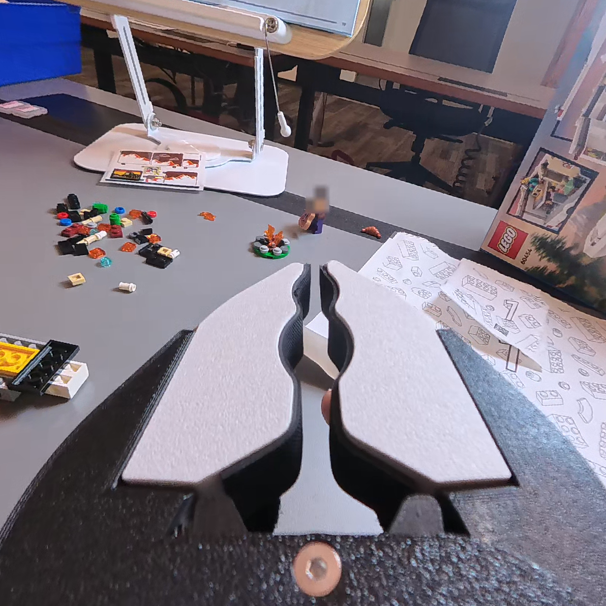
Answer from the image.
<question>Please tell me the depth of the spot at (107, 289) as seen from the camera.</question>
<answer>282 mm.</answer>
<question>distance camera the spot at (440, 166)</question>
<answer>3043 mm.</answer>
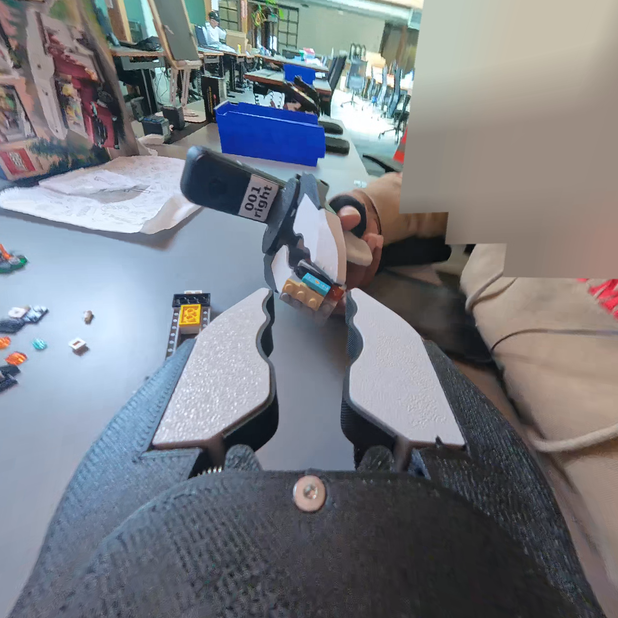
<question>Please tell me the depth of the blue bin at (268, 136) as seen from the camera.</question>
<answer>704 mm.</answer>
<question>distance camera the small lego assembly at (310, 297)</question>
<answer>137 mm.</answer>
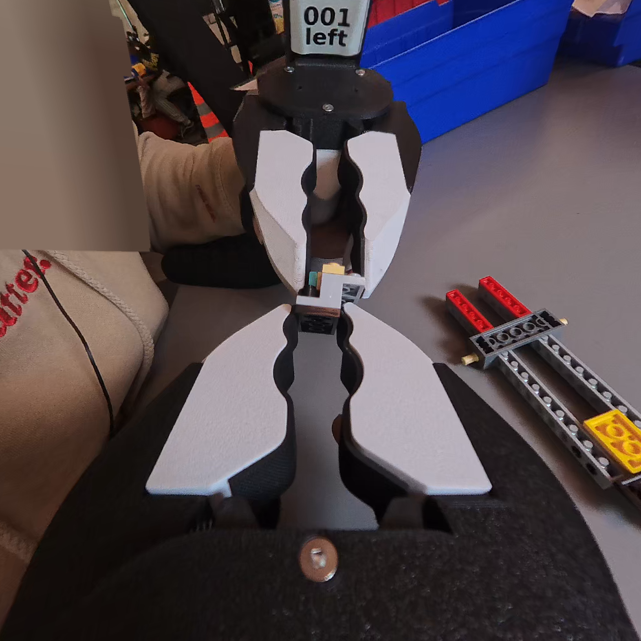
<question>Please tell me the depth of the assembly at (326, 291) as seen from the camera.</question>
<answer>119 mm.</answer>
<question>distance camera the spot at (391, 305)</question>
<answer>250 mm.</answer>
